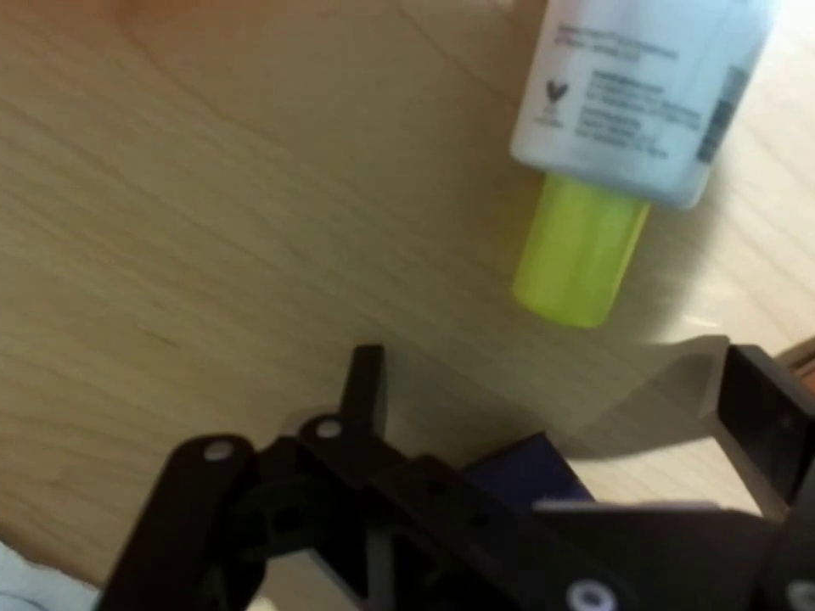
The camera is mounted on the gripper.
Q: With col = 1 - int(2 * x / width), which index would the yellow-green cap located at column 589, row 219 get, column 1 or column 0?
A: Column 0
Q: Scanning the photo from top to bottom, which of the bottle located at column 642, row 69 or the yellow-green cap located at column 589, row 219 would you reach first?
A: The bottle
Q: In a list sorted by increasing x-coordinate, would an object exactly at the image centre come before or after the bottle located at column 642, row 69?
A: Before
